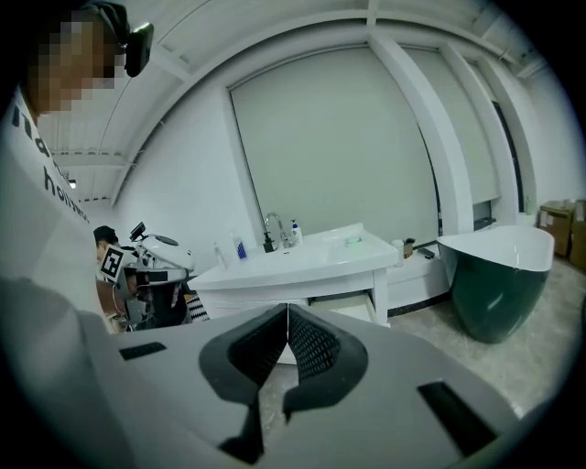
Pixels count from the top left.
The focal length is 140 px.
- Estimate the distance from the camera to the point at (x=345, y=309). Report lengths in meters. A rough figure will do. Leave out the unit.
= 0.54
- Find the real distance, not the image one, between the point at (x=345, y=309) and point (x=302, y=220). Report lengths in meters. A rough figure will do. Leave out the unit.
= 0.76
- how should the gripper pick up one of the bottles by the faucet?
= close the jaws gently around the middle of the bottle and lift it straight up, so it doesn't tip or knock its neighbours.
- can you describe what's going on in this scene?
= a gripper with black textured jaws is pointed at a white sink counter with a faucet and a few bottles on it, in a white room with big covered windows. there's a green and white tub and some cardboard boxes to the right. on the left, a person with a blurred face is close to the camera, and someone in a dark cap is further back near some white equipment.
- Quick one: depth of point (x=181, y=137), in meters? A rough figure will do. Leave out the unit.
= 1.09
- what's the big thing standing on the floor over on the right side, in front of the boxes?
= it's a freestanding bathtub, dark green on the outside and white on the inside.
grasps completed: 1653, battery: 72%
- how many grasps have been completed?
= 1653 grasps
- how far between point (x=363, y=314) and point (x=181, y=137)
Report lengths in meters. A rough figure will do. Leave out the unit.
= 2.15
